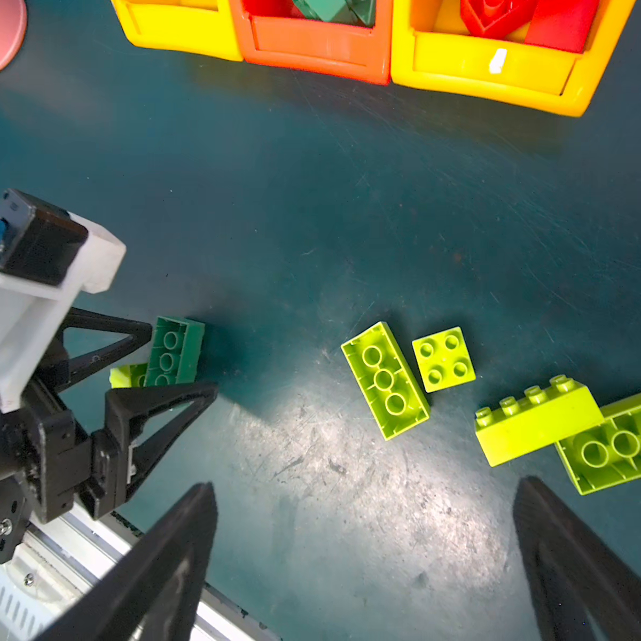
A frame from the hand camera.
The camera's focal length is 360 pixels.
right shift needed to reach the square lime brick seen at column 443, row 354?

yes

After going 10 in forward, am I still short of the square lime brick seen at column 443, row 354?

no

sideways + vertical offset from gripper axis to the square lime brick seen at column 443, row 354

right: 2.1 in; down: 1.5 in

